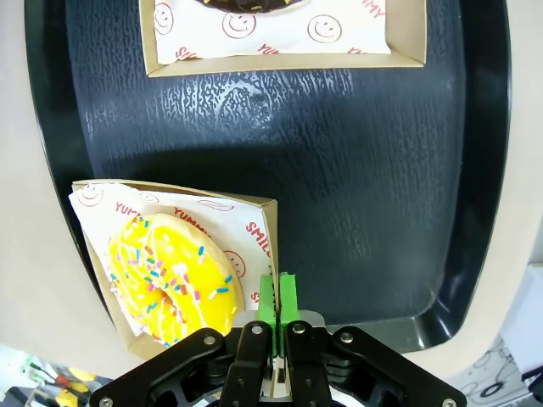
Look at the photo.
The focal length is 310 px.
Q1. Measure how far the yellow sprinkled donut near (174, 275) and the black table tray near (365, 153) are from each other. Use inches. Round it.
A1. 5 in.

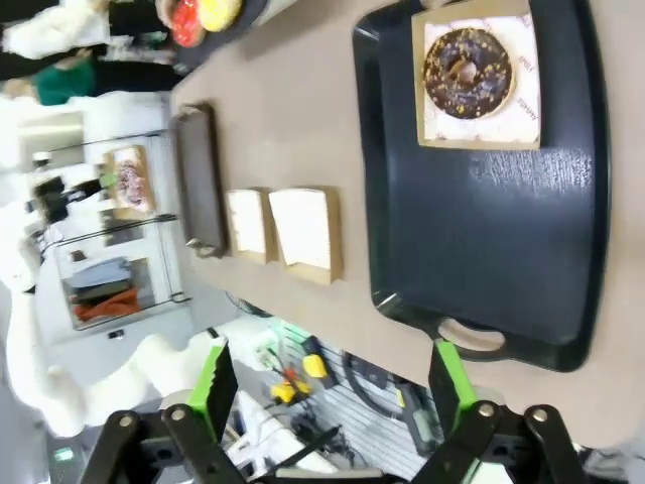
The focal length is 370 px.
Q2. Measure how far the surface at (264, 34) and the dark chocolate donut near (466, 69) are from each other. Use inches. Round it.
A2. 17 in.

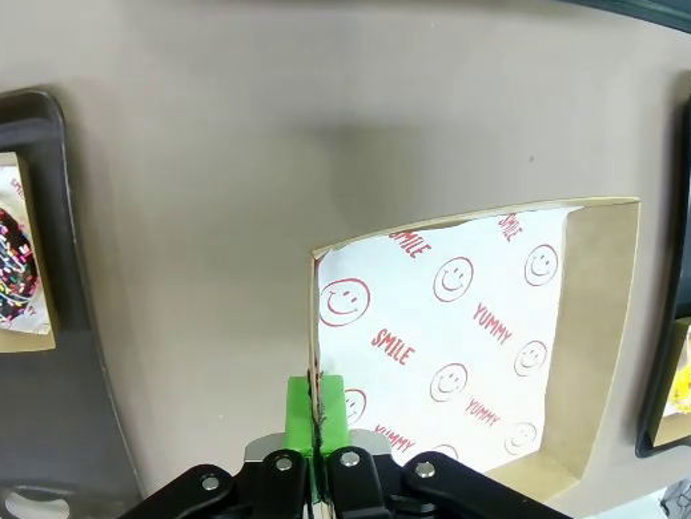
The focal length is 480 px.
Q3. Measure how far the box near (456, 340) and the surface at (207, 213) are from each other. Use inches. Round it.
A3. 8 in.

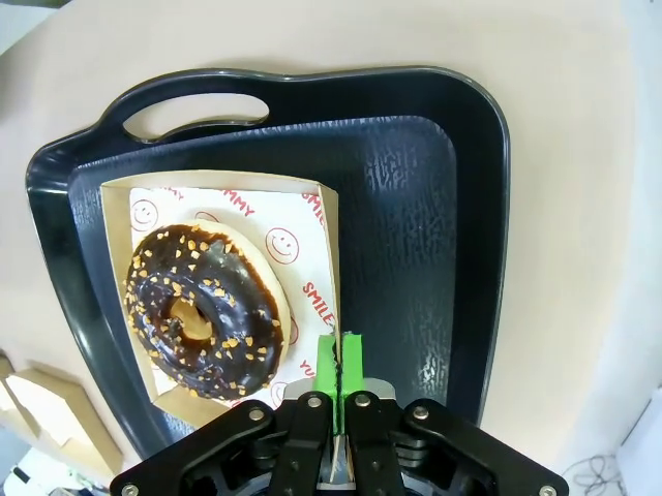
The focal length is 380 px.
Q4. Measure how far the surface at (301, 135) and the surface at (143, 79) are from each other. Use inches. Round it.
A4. 4 in.

